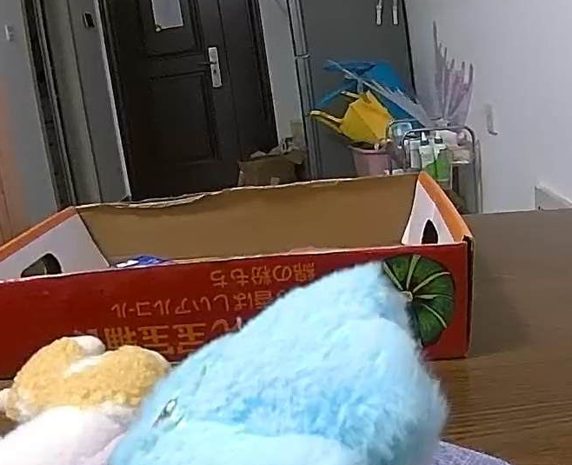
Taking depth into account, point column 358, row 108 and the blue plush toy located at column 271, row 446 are 2.7 meters apart.
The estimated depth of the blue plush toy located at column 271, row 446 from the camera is 0.1 meters.
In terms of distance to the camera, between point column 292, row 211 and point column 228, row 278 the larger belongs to point column 292, row 211.
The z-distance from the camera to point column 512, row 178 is 1.8 meters.
